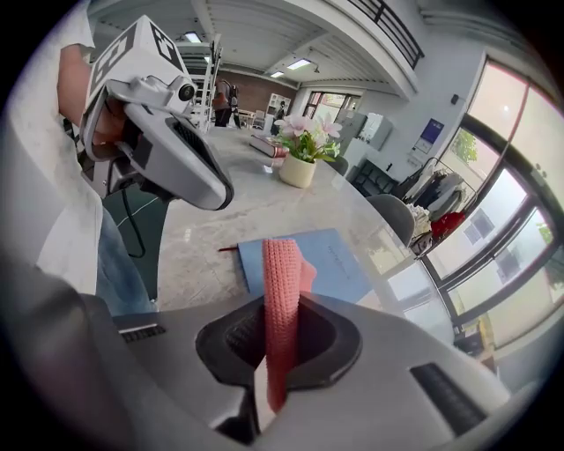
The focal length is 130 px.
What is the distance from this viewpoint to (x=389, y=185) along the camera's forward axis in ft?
7.001

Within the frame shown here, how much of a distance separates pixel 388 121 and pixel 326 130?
322.7 centimetres

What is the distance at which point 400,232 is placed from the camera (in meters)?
0.531

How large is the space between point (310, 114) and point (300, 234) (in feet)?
19.280

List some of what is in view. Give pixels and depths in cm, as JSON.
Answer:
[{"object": "pink cloth", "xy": [283, 273], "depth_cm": 7.8}]

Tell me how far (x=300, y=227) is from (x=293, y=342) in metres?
0.219

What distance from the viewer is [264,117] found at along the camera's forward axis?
15.269 ft

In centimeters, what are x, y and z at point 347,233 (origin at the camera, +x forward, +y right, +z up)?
(31.6, 15.9, -2.5)

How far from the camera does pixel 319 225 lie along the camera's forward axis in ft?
0.980

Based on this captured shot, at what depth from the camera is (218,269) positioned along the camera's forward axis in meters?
0.163

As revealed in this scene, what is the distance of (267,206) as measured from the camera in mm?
287

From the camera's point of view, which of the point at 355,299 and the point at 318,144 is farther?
the point at 318,144

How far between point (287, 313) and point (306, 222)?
23.3cm

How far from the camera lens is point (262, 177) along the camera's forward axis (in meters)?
0.368

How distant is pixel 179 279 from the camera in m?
0.134

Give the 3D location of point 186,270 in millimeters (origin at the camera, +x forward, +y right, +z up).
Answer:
(145, -129, -62)

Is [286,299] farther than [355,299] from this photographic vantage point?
No

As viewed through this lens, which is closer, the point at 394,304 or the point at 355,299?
the point at 355,299
